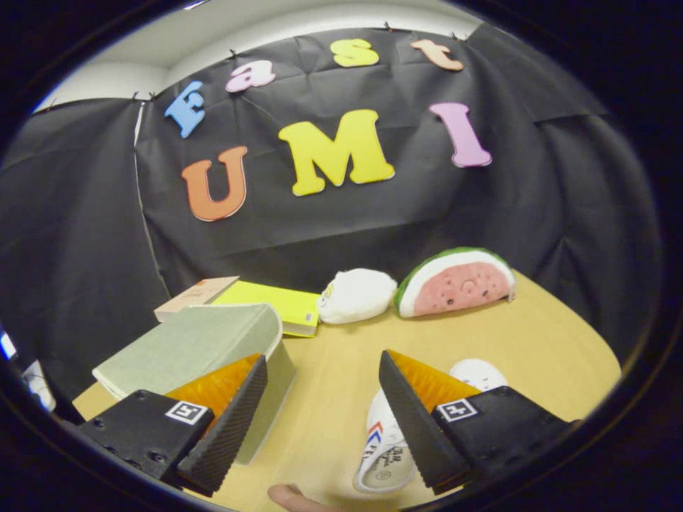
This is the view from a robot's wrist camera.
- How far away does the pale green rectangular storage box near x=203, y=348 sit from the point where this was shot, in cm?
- I'd estimate 22.2 cm.
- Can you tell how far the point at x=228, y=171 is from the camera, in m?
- Close to 0.718 m.
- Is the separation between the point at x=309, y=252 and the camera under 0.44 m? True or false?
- false
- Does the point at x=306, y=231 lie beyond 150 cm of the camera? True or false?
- false
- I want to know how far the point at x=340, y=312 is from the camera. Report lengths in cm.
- 48.8 cm.
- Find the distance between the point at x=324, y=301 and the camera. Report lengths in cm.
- It's 51.4 cm away.
